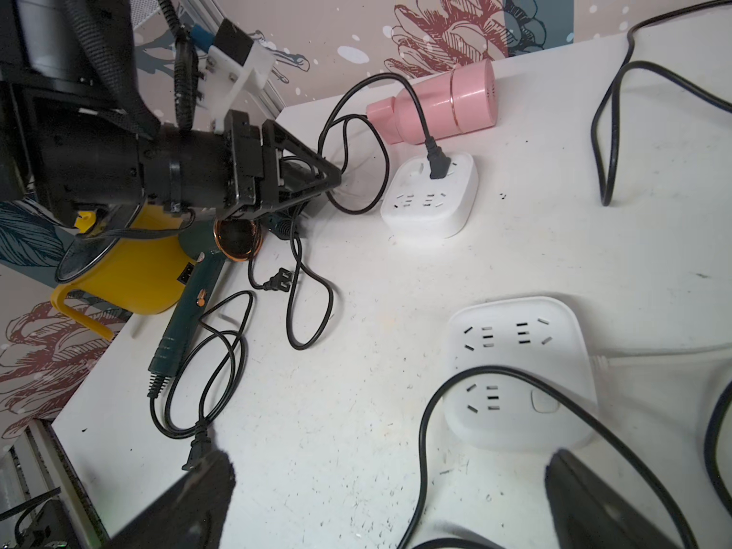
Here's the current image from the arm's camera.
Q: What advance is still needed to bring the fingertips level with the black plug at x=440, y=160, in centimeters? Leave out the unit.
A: 30.0
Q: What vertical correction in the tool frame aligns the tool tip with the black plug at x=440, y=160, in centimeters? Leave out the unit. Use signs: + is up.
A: 4.4
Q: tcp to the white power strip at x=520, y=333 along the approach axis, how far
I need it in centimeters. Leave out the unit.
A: 13.1
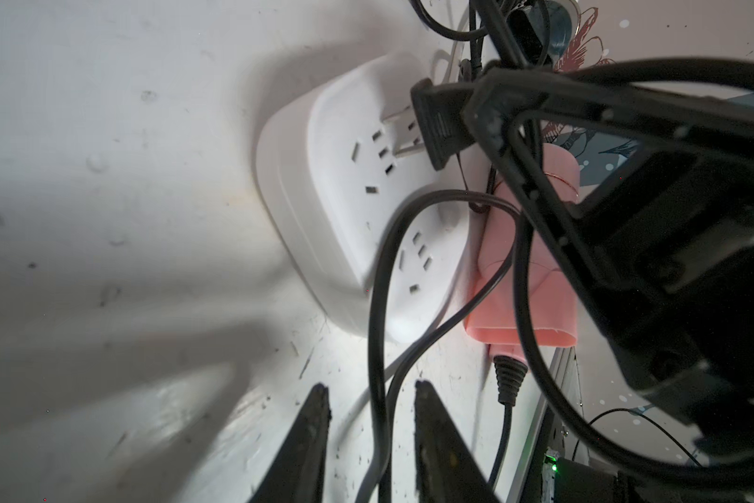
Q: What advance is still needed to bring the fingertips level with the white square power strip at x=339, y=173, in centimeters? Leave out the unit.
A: 2.8
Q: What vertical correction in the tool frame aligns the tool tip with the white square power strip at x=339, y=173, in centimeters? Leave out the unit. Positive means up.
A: 5.6
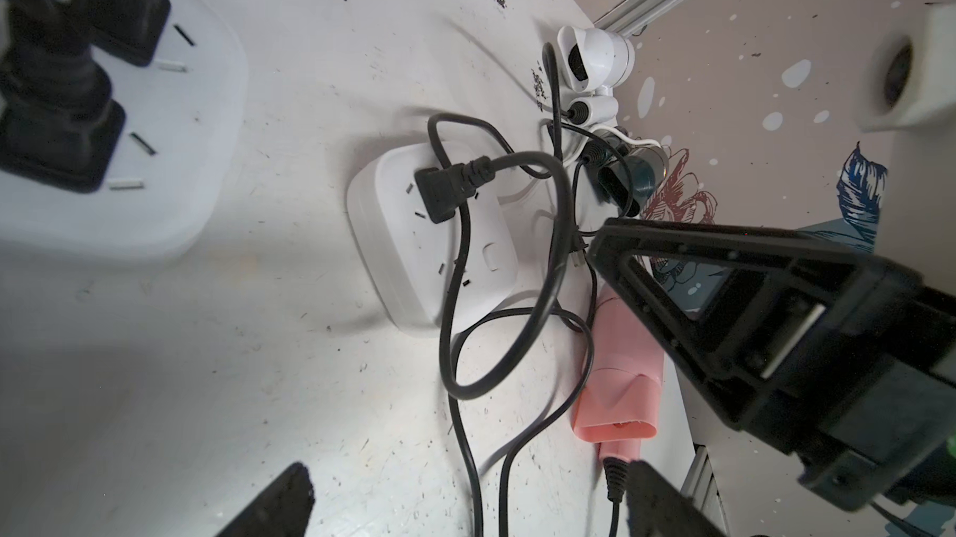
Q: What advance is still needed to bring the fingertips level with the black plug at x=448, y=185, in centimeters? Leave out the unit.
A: 12.4
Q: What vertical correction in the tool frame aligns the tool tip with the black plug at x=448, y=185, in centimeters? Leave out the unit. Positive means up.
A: 4.4
